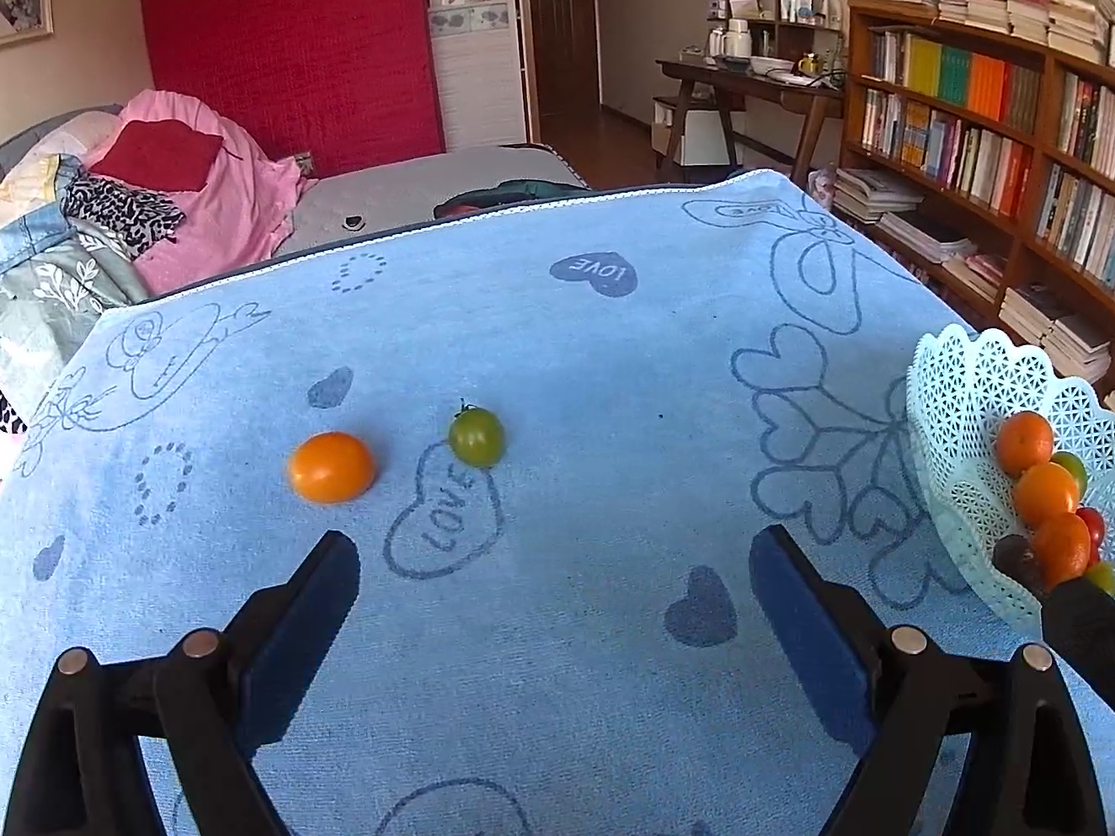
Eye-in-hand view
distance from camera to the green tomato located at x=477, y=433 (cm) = 25.2
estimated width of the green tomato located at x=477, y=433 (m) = 0.031
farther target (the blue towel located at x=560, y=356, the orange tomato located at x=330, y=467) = blue towel
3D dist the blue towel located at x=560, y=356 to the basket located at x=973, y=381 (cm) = 26.5
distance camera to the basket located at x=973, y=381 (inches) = 9.4
